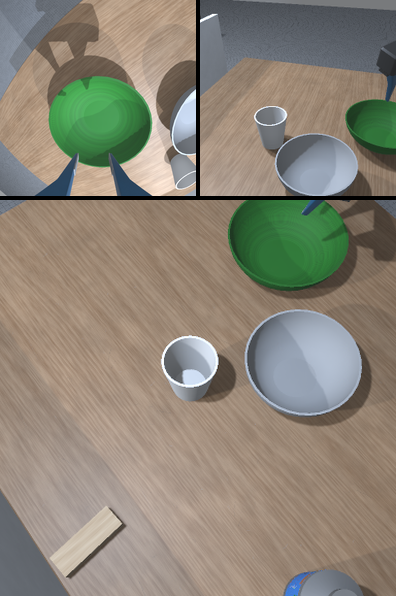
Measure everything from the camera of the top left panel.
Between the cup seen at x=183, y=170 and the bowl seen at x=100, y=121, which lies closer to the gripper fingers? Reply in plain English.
The bowl is nearest.

